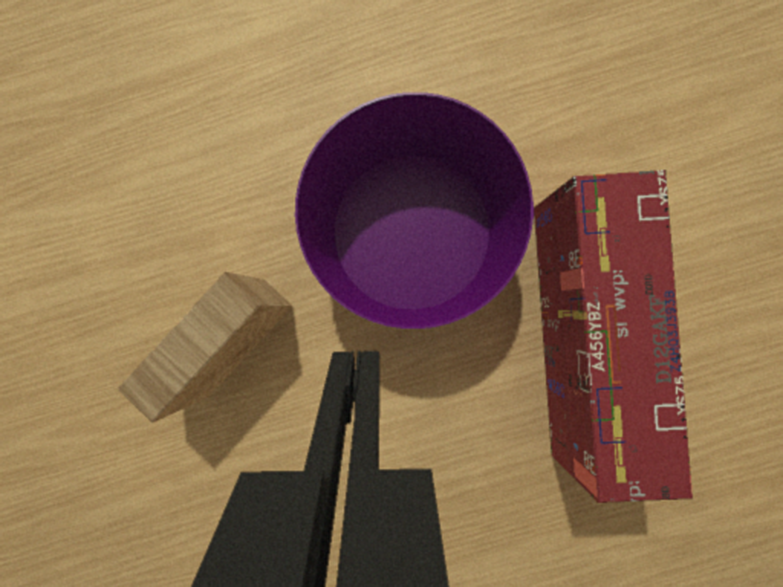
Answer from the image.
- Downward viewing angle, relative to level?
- 87°
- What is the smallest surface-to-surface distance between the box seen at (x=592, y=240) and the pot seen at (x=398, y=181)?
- 0.019 metres
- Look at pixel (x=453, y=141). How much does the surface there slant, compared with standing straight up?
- 9°
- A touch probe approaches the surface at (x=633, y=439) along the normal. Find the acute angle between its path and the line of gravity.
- 0°
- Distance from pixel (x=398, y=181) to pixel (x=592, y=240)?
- 0.118 metres
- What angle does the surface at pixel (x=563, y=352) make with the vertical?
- 0°
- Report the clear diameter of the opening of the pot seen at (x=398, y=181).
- 0.109 metres
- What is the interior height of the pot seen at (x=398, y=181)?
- 0.060 metres
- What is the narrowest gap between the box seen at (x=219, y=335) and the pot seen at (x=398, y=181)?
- 0.030 metres
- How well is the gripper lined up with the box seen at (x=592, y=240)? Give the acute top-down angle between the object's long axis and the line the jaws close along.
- 87°
